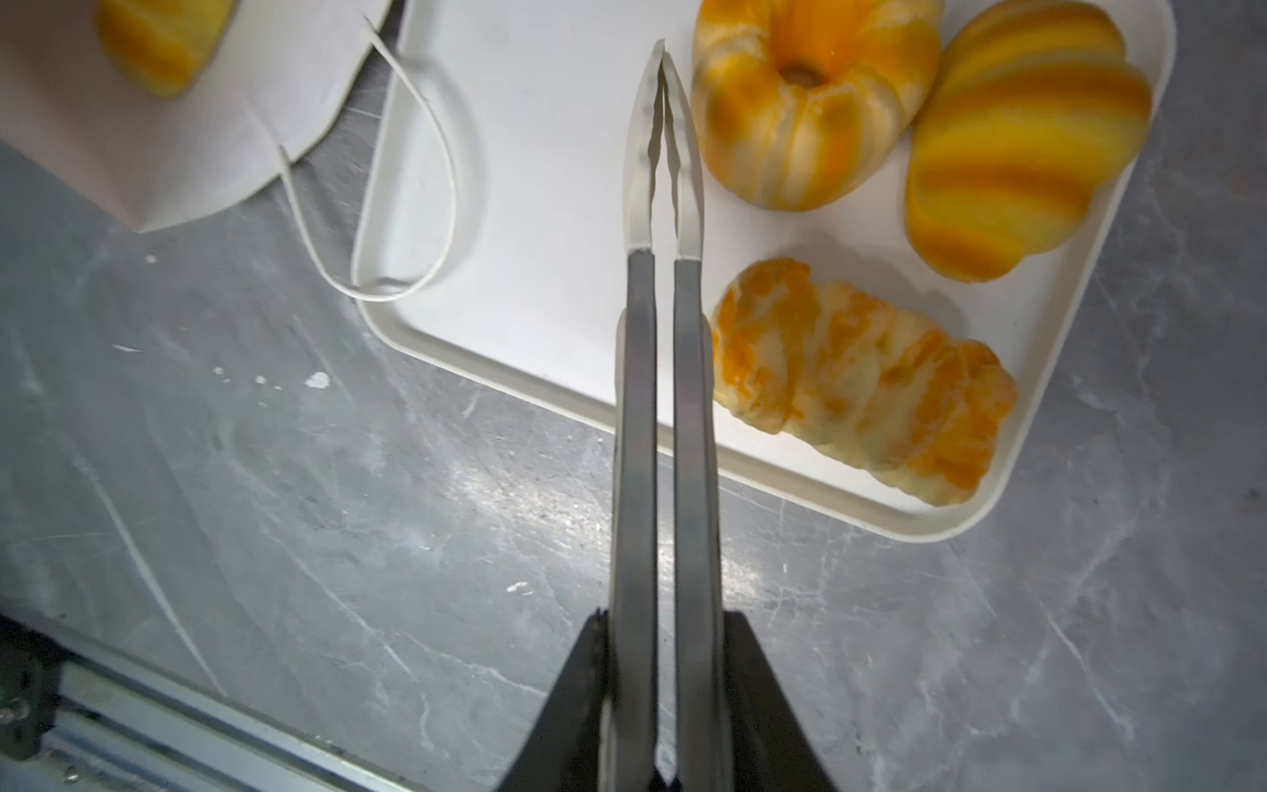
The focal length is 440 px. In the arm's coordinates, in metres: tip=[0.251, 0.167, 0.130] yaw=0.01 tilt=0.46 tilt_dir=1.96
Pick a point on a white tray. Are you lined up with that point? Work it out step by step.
White tray: at (534, 70)
Going straight down, the gripper lands at: (657, 636)
Offset right in the picture ≈ -0.077 m
Offset up in the picture ≈ 0.181 m
Picture right, in the arm's axes = (cos(yaw), sin(yaw)) = (cos(0.01), sin(0.01)) = (1.000, 0.010)
Picture up, in the arm's axes = (-sin(yaw), cos(yaw)) = (-0.010, 1.000)
Move = offset right * picture right + offset up * picture up = -0.077 * (1.000, 0.010) + 0.181 * (-0.010, 1.000) = (-0.079, 0.180) m
Goal = tip + move = (0.251, 0.167) + (-0.079, 0.180) = (0.172, 0.347) m
Length of the move = sqrt((-0.079)^2 + 0.180^2) = 0.197 m
Lined up (within 0.02 m)? 0.197 >= 0.02, so no
